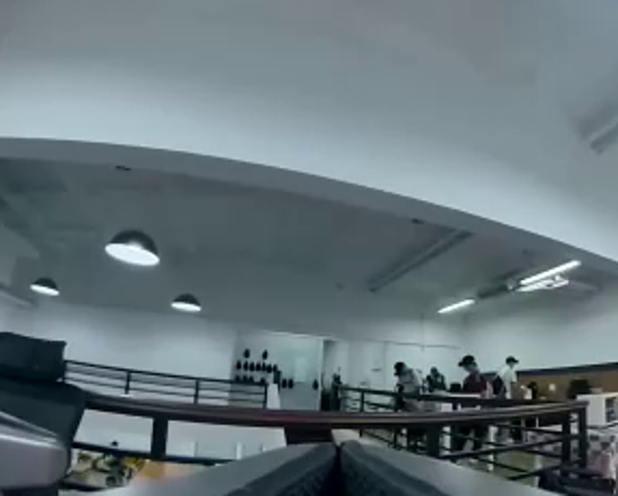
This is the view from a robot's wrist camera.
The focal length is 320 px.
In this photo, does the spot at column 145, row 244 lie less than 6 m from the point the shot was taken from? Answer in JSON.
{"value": true}
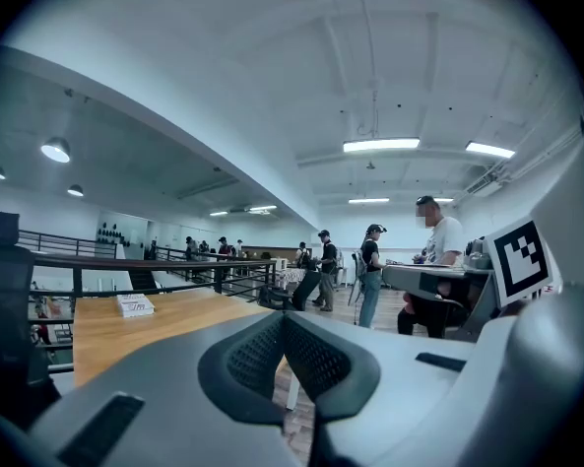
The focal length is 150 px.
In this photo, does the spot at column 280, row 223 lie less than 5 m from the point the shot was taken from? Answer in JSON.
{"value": false}
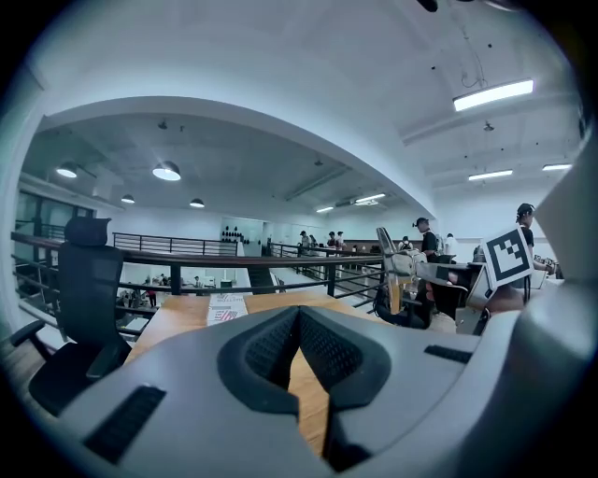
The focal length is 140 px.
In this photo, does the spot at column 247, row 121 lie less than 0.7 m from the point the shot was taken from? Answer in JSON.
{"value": false}
